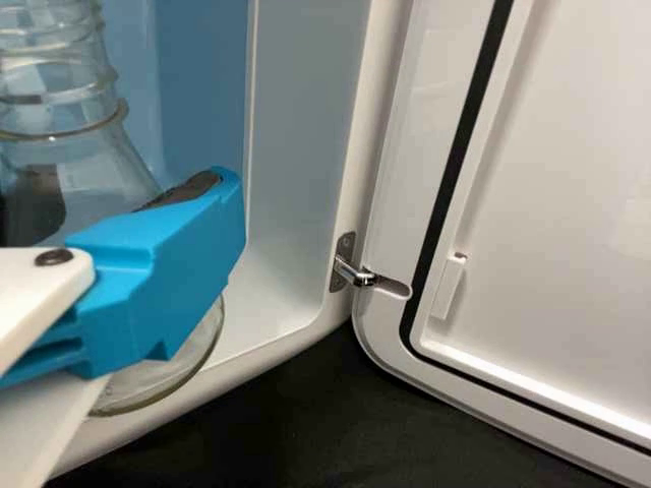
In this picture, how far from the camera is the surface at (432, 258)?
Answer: 7.9 inches
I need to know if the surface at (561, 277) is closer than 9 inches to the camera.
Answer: yes
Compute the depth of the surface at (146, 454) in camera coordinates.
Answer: 7.5 inches
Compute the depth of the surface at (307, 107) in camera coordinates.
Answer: 8.1 inches
